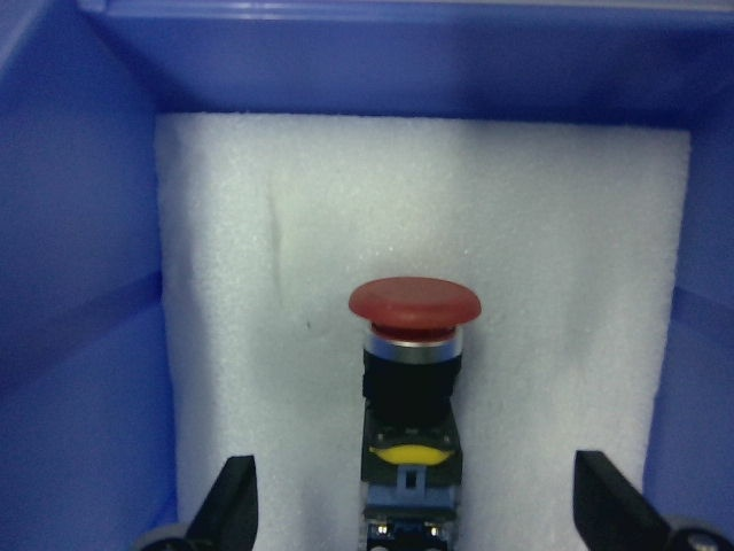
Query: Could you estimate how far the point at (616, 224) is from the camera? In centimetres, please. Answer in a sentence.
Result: The camera is separated from the point at (616, 224) by 17.0 centimetres.
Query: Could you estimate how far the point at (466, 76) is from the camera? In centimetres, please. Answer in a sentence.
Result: The camera is separated from the point at (466, 76) by 14.8 centimetres.
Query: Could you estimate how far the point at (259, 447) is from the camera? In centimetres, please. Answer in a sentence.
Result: The camera is separated from the point at (259, 447) by 18.4 centimetres.
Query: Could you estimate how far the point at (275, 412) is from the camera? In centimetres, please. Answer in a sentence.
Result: The camera is separated from the point at (275, 412) by 18.2 centimetres.
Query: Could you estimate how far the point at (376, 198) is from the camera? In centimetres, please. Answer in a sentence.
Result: The camera is separated from the point at (376, 198) by 17.0 centimetres.
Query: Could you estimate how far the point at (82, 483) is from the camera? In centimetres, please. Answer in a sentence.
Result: The camera is separated from the point at (82, 483) by 13.5 centimetres.
